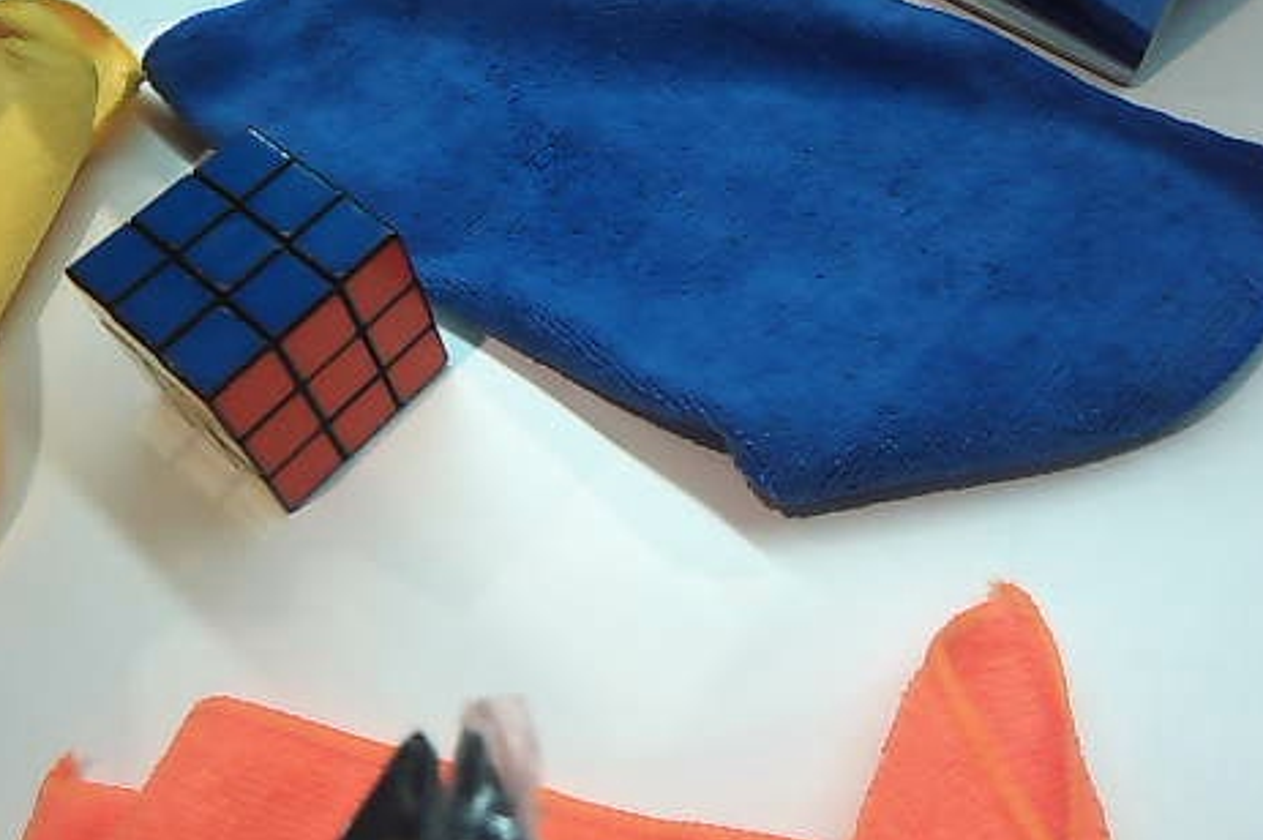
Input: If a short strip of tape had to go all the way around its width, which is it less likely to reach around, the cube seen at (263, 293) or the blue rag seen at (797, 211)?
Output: the blue rag
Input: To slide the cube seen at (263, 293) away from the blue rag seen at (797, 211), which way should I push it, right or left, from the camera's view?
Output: left
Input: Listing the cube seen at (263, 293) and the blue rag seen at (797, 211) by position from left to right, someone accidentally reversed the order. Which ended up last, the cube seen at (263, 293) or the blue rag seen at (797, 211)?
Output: the cube
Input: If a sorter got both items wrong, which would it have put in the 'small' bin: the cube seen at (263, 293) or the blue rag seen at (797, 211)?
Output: the blue rag
